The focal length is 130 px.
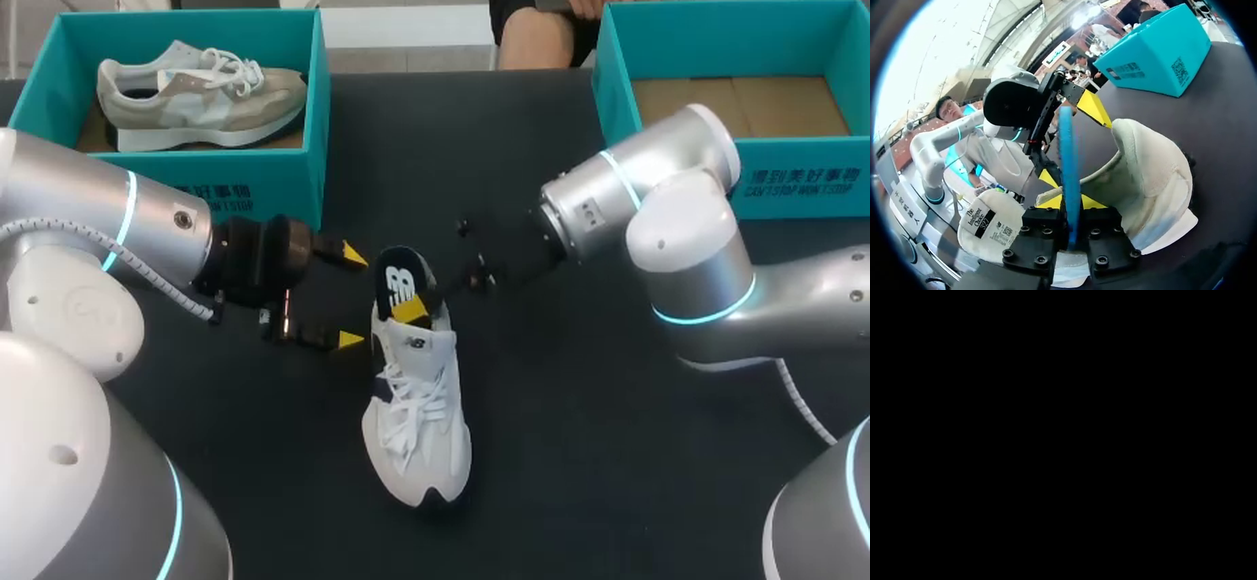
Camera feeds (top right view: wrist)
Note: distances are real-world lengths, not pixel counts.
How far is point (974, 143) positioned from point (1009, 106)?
77.3 centimetres

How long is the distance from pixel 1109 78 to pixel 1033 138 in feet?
1.39

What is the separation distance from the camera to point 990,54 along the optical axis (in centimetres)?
354.5

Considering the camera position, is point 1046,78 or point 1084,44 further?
point 1084,44

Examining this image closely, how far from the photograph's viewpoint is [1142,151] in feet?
0.21

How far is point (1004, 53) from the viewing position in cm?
408.8

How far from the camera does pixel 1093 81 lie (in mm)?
2370

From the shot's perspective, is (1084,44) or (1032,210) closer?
(1032,210)

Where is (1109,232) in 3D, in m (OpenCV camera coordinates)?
(0.022, 0.050, 0.062)

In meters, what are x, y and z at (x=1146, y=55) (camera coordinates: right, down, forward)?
(0.132, -0.166, 0.151)

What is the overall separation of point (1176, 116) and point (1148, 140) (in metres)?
0.17

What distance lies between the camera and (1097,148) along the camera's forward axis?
1.041 ft

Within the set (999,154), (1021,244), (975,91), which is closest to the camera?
(1021,244)

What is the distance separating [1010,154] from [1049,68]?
6.75 m

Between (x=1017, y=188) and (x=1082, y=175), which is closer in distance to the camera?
(x=1082, y=175)

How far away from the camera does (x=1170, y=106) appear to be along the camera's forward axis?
7.14 inches

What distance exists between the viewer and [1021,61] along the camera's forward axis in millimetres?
5249

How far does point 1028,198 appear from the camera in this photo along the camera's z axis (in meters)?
0.52

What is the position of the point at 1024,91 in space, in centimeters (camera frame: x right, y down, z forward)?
(-6.7, -7.8, 15.4)

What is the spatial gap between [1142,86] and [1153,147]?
11.85 inches

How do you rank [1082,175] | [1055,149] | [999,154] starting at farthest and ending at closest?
[999,154], [1055,149], [1082,175]

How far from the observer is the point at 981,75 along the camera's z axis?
3.88 meters

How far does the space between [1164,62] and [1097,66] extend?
1.131 ft
